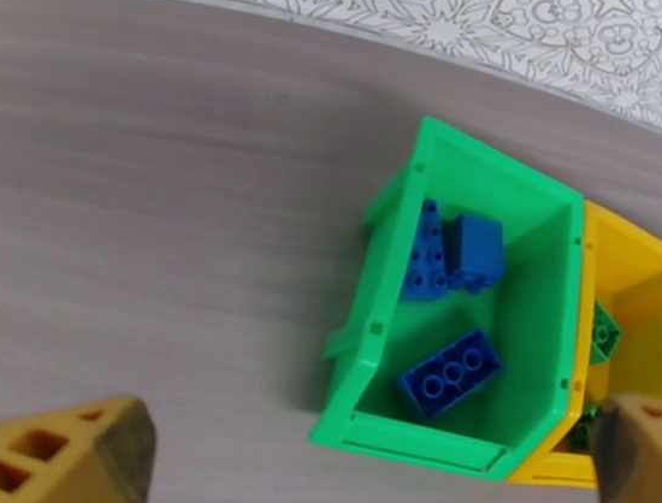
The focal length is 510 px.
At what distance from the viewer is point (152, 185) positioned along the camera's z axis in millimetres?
292

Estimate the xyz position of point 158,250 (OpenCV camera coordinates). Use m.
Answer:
(-0.100, 0.001, 0.281)

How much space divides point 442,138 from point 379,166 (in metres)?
0.08

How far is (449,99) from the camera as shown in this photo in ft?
1.27

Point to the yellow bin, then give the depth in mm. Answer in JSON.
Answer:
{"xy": [642, 305], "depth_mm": 337}

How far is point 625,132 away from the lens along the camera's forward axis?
456mm

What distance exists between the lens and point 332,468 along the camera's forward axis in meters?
0.27

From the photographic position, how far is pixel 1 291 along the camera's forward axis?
0.791 feet

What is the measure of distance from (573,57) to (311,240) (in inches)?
12.76

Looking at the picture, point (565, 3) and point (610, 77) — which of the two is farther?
point (610, 77)

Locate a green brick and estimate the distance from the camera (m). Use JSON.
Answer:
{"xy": [606, 332], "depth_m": 0.328}

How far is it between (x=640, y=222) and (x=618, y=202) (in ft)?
0.12

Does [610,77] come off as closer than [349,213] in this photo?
No

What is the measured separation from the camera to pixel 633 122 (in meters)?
0.52

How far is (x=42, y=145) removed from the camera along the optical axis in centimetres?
27.4

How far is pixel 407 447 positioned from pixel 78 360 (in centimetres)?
18.3

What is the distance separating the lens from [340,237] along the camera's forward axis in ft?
1.05

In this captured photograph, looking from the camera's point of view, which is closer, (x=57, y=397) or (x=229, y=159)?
(x=57, y=397)

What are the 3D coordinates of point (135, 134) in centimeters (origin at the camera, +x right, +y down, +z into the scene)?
(-12.6, -7.2, 29.8)
